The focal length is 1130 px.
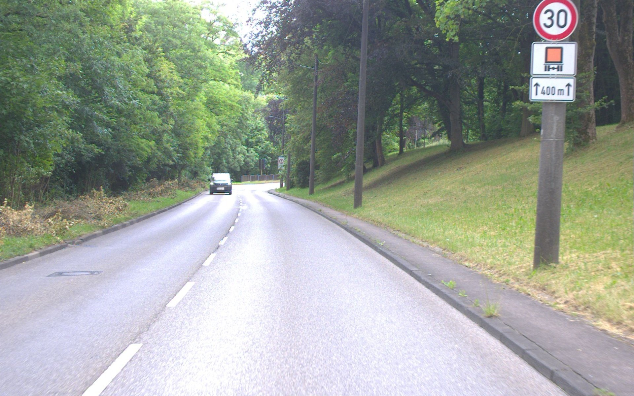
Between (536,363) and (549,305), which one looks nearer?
(536,363)

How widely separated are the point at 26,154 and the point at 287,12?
24.7 m

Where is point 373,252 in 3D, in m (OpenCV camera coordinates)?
(1.19, 1.18, 22.91)

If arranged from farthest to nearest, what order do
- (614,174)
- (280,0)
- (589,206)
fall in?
(280,0)
(614,174)
(589,206)

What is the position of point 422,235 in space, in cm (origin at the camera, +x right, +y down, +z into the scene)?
(257, 99, 2696)

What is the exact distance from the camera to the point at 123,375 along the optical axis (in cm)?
874

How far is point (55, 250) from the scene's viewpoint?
73.3 feet

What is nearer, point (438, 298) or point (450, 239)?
point (438, 298)

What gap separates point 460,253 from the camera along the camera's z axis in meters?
21.2

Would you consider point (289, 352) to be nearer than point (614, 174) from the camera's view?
Yes

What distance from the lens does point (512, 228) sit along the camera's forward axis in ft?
72.9

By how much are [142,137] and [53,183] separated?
49.2ft

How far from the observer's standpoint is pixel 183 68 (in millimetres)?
78559

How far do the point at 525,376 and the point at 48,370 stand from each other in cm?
371

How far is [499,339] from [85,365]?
385cm

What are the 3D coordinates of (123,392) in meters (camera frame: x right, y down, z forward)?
(-1.35, 1.39, 7.99)

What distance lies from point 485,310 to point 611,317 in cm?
137

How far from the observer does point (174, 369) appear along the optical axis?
896 cm

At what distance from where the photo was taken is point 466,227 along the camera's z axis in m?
24.9

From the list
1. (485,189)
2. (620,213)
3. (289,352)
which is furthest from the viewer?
(485,189)

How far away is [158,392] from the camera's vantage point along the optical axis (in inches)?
317

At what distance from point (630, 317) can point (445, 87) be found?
52.2 metres

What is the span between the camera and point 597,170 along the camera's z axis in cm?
2924
